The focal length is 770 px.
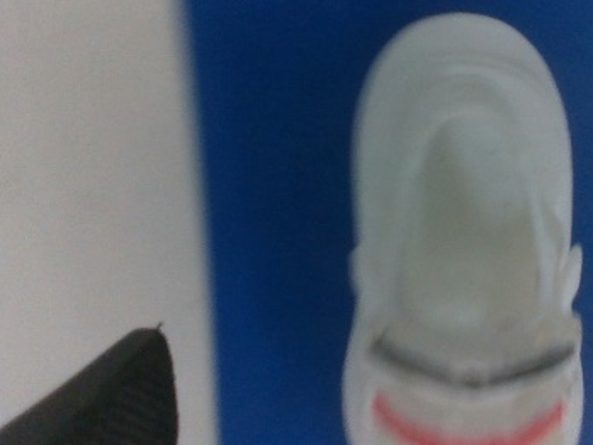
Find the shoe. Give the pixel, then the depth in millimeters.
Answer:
(468, 209), 163 millimeters

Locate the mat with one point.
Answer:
[265,141]

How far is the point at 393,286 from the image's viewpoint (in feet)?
0.56

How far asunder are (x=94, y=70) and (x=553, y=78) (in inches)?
4.13

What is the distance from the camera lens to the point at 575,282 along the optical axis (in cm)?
17.8

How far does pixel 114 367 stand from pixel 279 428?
103 mm

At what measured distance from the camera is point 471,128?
162mm

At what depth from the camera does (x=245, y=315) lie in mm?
194

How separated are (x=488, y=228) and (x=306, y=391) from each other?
6.7cm

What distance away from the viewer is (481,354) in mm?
159

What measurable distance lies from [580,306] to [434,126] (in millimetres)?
59

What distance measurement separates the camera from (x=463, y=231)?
164mm

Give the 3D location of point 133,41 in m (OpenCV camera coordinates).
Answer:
(-0.037, -0.041, 0.179)

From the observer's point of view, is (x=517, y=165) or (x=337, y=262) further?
(x=337, y=262)

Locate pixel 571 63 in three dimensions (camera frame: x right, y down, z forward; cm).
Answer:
(6.2, -3.6, 16.7)

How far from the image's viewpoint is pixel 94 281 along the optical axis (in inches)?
7.93

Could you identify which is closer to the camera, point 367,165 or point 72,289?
point 367,165

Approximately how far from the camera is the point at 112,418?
101 millimetres

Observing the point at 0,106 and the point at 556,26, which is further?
the point at 0,106
